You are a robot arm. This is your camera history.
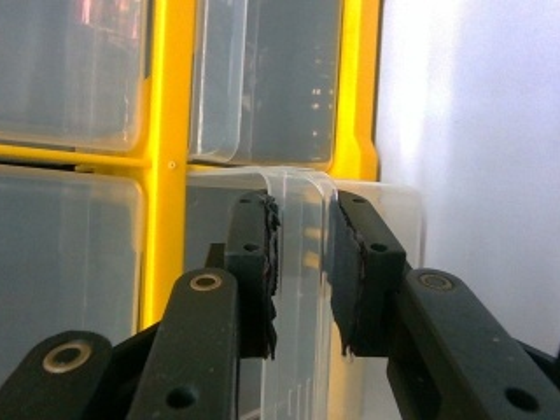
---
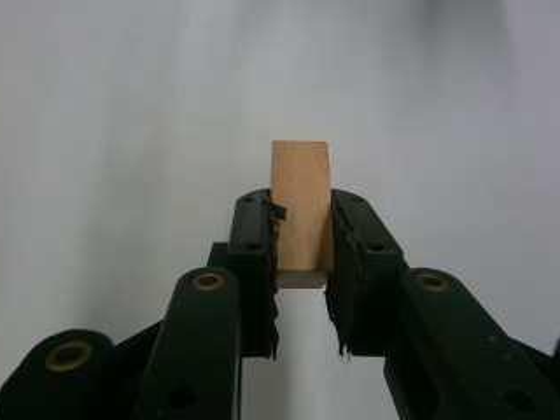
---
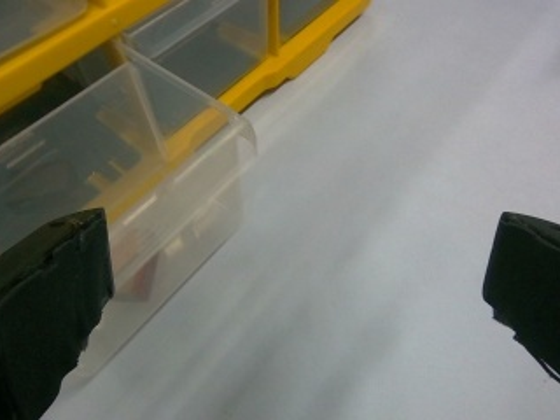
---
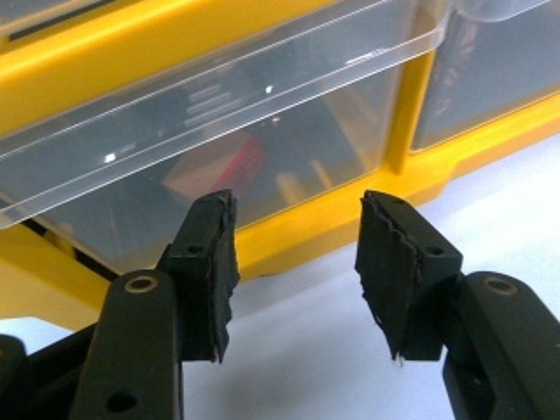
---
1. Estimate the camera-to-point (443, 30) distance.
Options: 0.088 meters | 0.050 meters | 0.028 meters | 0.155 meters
0.088 meters
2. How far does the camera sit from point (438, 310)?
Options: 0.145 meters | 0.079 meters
0.079 meters
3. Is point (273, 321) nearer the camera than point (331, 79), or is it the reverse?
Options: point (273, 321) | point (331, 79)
point (331, 79)
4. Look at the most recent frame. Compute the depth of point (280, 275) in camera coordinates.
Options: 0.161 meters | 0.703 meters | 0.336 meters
0.161 meters
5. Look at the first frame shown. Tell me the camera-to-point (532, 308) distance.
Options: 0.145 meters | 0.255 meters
0.145 meters
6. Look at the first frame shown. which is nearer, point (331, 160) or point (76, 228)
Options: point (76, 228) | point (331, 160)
point (76, 228)
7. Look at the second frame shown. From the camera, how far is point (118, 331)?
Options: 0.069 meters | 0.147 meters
0.147 meters
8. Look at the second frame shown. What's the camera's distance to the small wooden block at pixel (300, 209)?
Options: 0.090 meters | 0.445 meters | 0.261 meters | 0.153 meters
0.090 meters
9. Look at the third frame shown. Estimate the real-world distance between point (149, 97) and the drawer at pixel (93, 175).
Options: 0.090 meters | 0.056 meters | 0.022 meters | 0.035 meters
0.056 meters
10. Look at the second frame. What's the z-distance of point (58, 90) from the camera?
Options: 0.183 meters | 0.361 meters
0.183 meters
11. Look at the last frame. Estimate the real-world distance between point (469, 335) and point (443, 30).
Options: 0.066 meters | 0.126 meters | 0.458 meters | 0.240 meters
0.066 meters
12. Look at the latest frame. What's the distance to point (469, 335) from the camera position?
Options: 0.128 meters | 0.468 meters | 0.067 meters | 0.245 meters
0.067 meters
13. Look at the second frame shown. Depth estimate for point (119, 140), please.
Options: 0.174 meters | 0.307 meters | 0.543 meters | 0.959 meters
0.174 meters
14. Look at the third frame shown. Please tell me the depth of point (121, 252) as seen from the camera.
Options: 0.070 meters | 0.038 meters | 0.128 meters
0.128 meters
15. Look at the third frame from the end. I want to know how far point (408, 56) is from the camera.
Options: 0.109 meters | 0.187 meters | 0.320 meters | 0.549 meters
0.187 meters
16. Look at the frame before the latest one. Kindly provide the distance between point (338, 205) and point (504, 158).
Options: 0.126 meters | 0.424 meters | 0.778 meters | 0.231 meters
0.126 meters
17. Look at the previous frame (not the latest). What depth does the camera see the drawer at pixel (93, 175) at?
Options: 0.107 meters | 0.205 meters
0.205 meters
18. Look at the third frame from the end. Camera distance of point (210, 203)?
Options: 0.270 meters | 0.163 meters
0.163 meters
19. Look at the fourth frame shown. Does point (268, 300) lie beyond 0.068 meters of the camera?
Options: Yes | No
Yes
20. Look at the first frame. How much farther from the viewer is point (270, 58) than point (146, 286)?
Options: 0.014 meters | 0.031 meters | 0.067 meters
0.031 meters
